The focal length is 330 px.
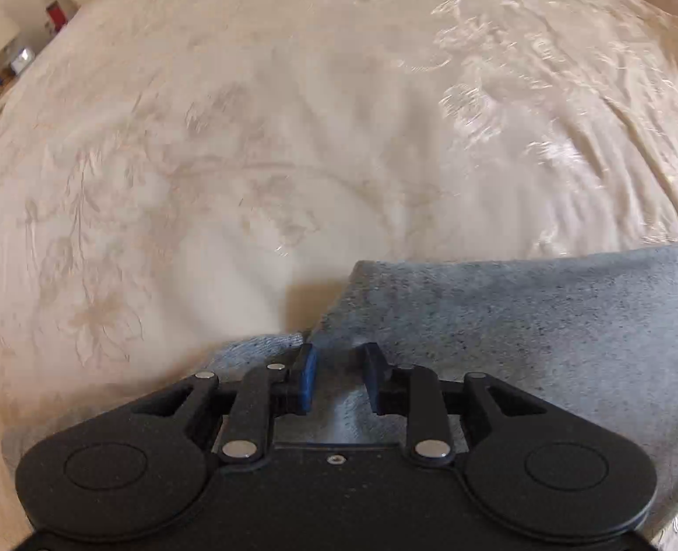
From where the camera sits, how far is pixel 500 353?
0.137 meters

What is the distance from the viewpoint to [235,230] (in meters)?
0.174

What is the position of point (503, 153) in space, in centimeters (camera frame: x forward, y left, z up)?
(18.0, -10.4, 7.7)

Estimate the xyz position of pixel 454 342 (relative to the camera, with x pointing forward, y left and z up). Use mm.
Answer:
(139, -52, -30)

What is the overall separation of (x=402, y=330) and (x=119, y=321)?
0.153 meters

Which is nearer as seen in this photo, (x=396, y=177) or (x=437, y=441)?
(x=437, y=441)

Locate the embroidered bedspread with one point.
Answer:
(203, 165)

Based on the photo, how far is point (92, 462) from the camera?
1.74 inches

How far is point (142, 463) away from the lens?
49 mm

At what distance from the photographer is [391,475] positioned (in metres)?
0.053

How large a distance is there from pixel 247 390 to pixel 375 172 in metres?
0.140

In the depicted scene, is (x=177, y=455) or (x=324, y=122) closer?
(x=177, y=455)

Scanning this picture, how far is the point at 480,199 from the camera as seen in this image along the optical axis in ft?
0.550

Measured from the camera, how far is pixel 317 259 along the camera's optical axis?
16.3cm

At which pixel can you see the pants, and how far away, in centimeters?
(510, 332), 13.7 centimeters

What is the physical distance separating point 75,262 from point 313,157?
0.183 metres

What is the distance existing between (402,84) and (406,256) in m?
0.139

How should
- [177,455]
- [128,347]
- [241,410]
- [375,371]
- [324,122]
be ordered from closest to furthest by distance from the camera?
[177,455], [241,410], [375,371], [128,347], [324,122]

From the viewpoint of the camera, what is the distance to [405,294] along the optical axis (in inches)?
5.53
